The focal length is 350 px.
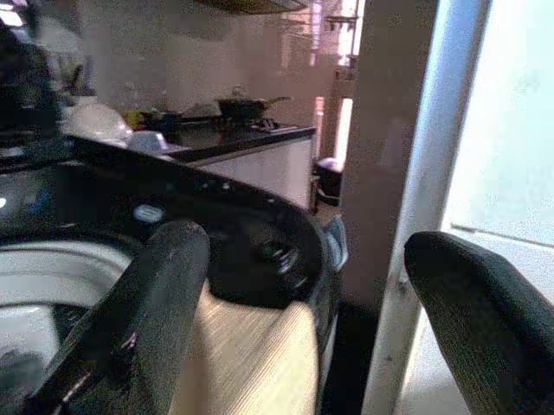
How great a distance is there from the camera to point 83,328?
2.35 inches

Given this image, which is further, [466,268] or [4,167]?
[4,167]

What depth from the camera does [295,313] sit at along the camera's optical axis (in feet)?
0.655

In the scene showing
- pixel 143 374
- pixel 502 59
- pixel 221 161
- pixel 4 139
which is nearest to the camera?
pixel 143 374

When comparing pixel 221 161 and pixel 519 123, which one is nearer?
pixel 519 123

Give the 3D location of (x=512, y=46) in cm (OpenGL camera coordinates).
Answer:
(19.1, 13.2, -28.8)

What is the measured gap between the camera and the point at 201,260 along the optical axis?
9.8 centimetres

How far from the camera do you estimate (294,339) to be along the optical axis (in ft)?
0.615

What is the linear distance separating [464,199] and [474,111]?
84 mm

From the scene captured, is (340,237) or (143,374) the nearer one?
(143,374)

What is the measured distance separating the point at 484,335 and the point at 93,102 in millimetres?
1045

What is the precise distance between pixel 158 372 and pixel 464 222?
0.349 meters

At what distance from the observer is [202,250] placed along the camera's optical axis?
0.326 feet

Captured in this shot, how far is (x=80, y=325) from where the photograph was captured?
61 millimetres

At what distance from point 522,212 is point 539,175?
3.6cm

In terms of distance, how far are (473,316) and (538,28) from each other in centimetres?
31.1

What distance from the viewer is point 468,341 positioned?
0.073 m

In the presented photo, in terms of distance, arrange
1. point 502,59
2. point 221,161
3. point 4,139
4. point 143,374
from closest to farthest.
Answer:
point 143,374 < point 502,59 < point 4,139 < point 221,161

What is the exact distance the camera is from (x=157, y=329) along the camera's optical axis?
0.220 ft

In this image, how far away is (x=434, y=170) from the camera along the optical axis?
1.119ft

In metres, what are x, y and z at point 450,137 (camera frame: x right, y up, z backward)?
(0.159, 0.065, -0.328)

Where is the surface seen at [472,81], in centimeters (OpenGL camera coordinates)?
(16.9, 11.0, -30.8)

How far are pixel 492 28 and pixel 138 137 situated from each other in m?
0.832
